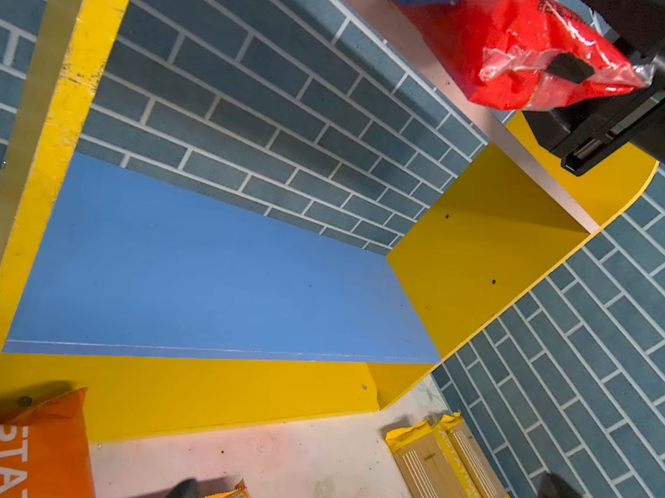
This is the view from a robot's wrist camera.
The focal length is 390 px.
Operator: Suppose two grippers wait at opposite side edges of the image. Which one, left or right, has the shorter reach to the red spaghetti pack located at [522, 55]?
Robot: Right.
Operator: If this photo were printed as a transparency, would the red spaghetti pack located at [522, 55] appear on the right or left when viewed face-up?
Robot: Right.
